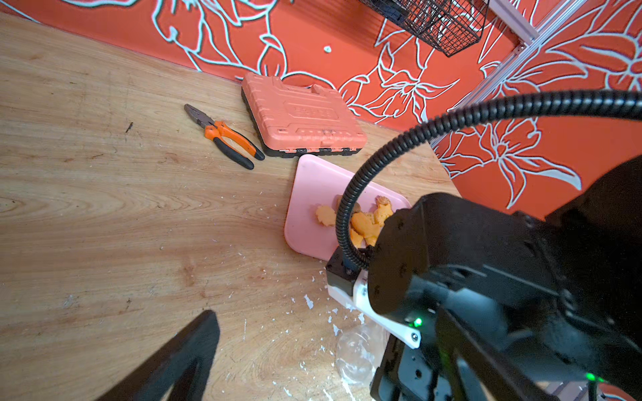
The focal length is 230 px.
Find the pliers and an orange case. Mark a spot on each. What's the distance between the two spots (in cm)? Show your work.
Pliers: at (217, 130), depth ≈ 40.7 cm
Orange case: at (304, 119), depth ≈ 47.9 cm
Difference across the image ≈ 15.7 cm
Depth difference = 47.9 - 40.7 = 7.2 cm
Distance = √(difference across the image² + depth difference²) = √(15.7² + 7.2²) = 17.3 cm
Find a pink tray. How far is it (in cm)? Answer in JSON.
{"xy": [322, 180], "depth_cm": 48.3}
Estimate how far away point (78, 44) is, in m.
0.392
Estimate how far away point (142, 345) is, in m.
0.231
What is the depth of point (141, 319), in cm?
24.2
